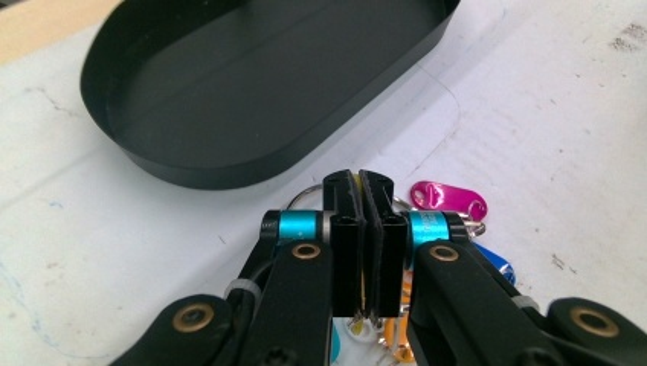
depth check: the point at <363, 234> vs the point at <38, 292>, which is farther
The point at <38, 292>.
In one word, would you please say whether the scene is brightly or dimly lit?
Brightly.
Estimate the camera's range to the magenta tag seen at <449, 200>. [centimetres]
Around 20.8 cm.
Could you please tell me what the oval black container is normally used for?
An open container like that is normally used for holding or organising small items.
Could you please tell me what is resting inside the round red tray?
The tray is actually black and oval rather than round and red, and nothing can be seen inside it.
